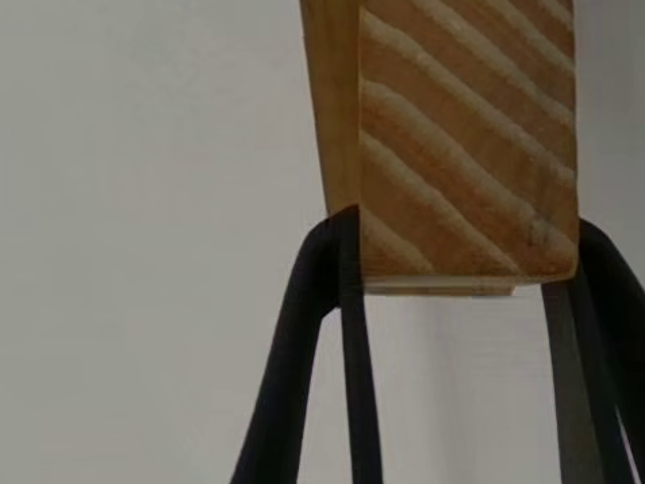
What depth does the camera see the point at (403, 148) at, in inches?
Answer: The depth is 3.8in.
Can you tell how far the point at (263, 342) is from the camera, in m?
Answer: 0.214m, roughly.
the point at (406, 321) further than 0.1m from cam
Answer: yes
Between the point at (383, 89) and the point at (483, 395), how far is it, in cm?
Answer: About 12.7cm, straight-line.
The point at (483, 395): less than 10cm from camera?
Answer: no
